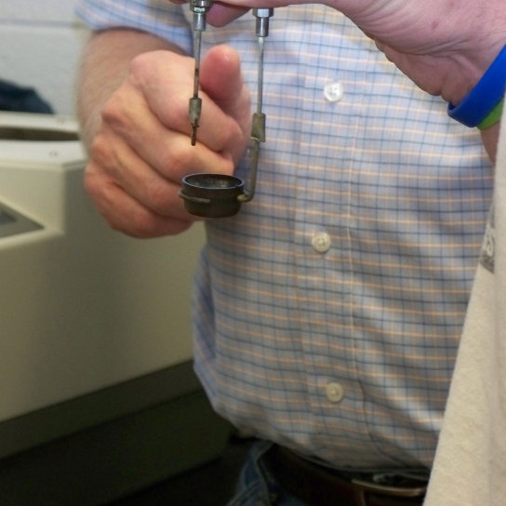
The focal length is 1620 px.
How far from the camera would you say the small metal cup seen at (219, 191) is, in inches? Tell me briefly.
The camera is 27.6 inches from the small metal cup seen at (219, 191).
For the metal rod seen at (196, 88) and the spot at pixel (144, 353), whose distance to the camera is larger? Tell me briefly.
The farther one is the spot at pixel (144, 353).
Q: distance between the small metal cup seen at (219, 191) and the metal rod seen at (196, 88), in inches? Tell me briefly.
Roughly 1.8 inches.
In this photo, does the spot at pixel (436, 232) lie less than 16 inches from the point the shot was taken from?
No
Give me the direct distance from the spot at pixel (436, 232) to the spot at pixel (366, 306). (Unit: inches) Tell me briefly.
It comes to 2.1 inches.
How far back from the lens is the spot at pixel (85, 307), in inches? Tell me briefly.
Estimated at 35.8 inches.
Could you estimate how far the spot at pixel (366, 306) is from the camera, in inches? Tell me briefly.
Depth: 32.8 inches.
